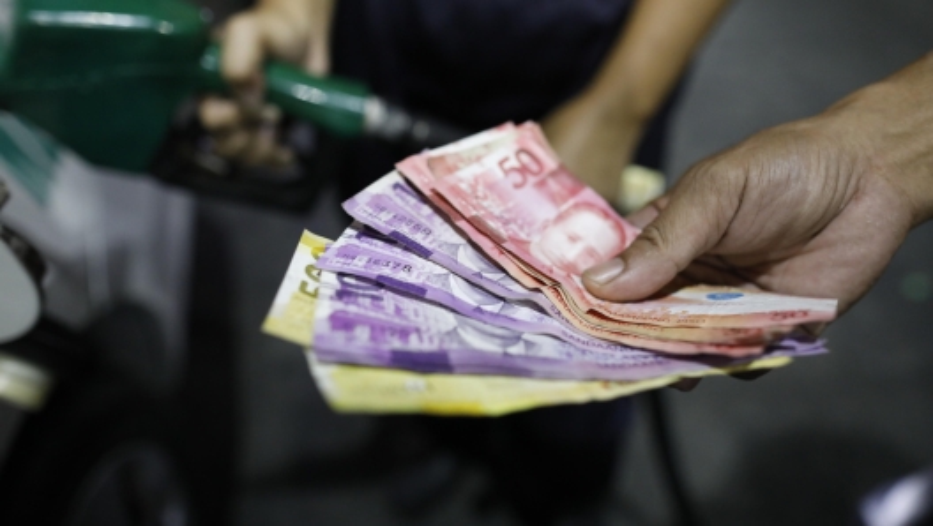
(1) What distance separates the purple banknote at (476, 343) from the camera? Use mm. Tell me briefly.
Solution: The depth is 283 mm.
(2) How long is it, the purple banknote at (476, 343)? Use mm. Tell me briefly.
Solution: I'd say 145 mm.
